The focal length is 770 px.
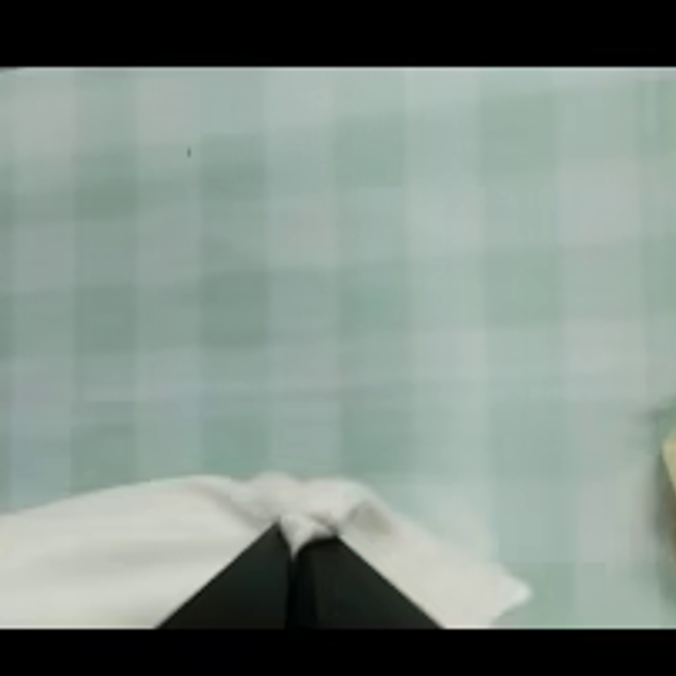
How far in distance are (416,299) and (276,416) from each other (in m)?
0.103

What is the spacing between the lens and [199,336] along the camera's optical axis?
1.478 feet

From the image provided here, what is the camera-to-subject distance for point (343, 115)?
455mm

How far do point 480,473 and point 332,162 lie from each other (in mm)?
196

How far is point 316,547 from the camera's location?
17.0cm

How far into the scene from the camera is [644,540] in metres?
0.401

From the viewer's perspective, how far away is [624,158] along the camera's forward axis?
0.432 metres

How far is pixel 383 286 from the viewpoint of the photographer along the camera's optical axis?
43.9 centimetres

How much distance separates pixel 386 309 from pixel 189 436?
0.136 metres

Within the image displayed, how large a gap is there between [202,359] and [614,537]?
24.5 centimetres

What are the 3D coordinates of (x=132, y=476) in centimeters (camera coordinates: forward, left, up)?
(44.2, 12.1, -8.2)

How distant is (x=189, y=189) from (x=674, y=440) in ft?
0.997

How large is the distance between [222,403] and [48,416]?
0.110 meters

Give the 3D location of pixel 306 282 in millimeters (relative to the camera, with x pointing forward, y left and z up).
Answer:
(446, 18, 32)

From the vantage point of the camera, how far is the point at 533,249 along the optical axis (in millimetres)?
431

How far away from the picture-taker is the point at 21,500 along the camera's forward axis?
17.63 inches

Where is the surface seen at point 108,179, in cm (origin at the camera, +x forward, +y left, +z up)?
(47.0, 14.1, 9.8)

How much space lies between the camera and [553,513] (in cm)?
40.8
